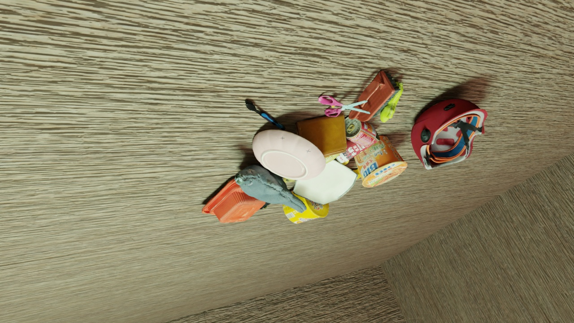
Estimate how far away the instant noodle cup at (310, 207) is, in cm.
139.3
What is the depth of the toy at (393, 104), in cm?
102.1
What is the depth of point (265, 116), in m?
0.943
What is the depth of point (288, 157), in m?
1.000
